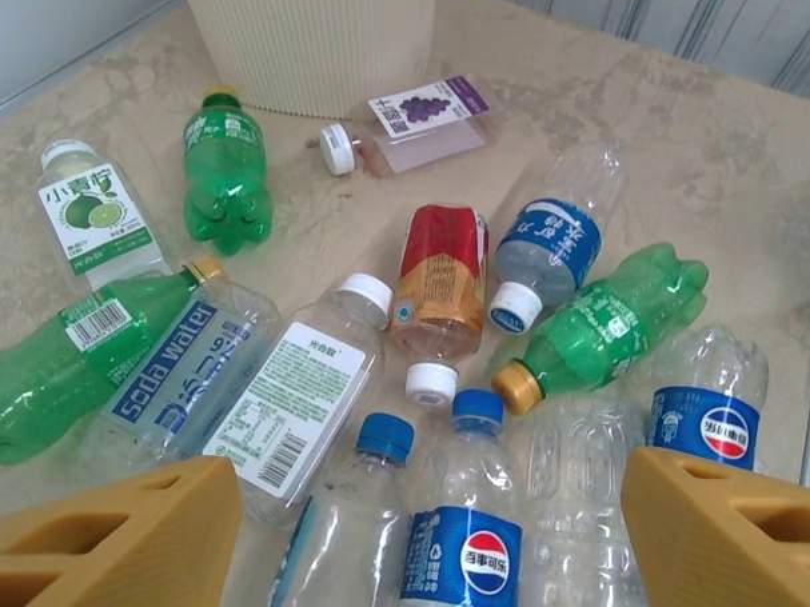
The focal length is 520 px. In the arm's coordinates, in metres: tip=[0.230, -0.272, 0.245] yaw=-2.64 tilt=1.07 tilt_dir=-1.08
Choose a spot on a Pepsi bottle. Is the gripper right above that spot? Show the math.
Pepsi bottle: at (463, 552)
Where the gripper would land: (413, 582)
Gap right in the picture ≈ 0.022 m
Gap up in the picture ≈ 0.012 m
Picture right, in the arm's axes = (cos(yaw), sin(yaw)) = (cos(-2.64), sin(-2.64)) = (-0.877, -0.481)
Picture up, in the arm's axes = (-sin(yaw), cos(yaw)) = (0.481, -0.877)
Move = gap right × picture right + gap up × picture up = 0.022 × (-0.877, -0.481) + 0.012 × (0.481, -0.877) = (-0.014, -0.021) m
Goal = tip + move = (0.230, -0.272) + (-0.014, -0.021) = (0.216, -0.293) m
Length of the move = √((-0.014)² + (-0.021)²) = 0.025 m
Lined up (within 0.02 m)? 0.025 ≥ 0.02, so no
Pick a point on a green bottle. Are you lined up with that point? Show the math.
Green bottle: at (650, 299)
Where the gripper would land: (413, 582)
Gap right in the picture ≈ 0.144 m
Gap up in the picture ≈ 0.155 m
Picture right, in the arm's axes = (cos(yaw), sin(yaw)) = (cos(-2.64), sin(-2.64)) = (-0.877, -0.481)
Picture up, in the arm's axes = (-sin(yaw), cos(yaw)) = (0.481, -0.877)
Move = gap right × picture right + gap up × picture up = 0.144 × (-0.877, -0.481) + 0.155 × (0.481, -0.877) = (-0.052, -0.205) m
Goal = tip + move = (0.230, -0.272) + (-0.052, -0.205) = (0.178, -0.477) m
Length of the move = √((-0.052)² + (-0.205)²) = 0.211 m
Lined up (within 0.02 m)? 0.211 ≥ 0.02, so no
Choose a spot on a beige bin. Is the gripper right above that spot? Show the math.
Beige bin: at (310, 40)
Where the gripper would land: (413, 582)
Gap right in the picture ≈ -0.093 m
Gap up in the picture ≈ 0.377 m
Picture right, in the arm's axes = (cos(yaw), sin(yaw)) = (cos(-2.64), sin(-2.64)) = (-0.877, -0.481)
Picture up, in the arm's axes = (-sin(yaw), cos(yaw)) = (0.481, -0.877)
Move = gap right × picture right + gap up × picture up = -0.093 × (-0.877, -0.481) + 0.377 × (0.481, -0.877) = (0.263, -0.286) m
Goal = tip + move = (0.230, -0.272) + (0.263, -0.286) = (0.493, -0.558) m
Length of the move = √(0.263² + (-0.286)²) = 0.389 m
Lined up (within 0.02 m)? 0.389 ≥ 0.02, so no
